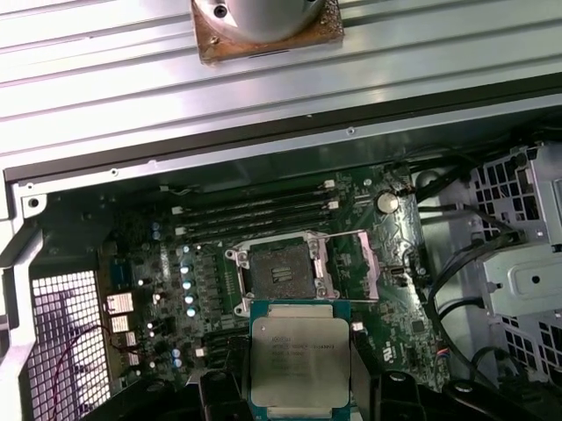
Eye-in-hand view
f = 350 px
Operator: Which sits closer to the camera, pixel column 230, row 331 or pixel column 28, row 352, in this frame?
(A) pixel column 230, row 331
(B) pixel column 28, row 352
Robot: B
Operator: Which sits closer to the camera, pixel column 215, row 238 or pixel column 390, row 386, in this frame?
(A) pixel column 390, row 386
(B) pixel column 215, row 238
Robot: A
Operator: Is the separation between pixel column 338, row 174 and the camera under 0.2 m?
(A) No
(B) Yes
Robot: A
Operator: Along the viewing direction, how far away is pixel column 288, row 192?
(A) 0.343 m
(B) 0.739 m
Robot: A
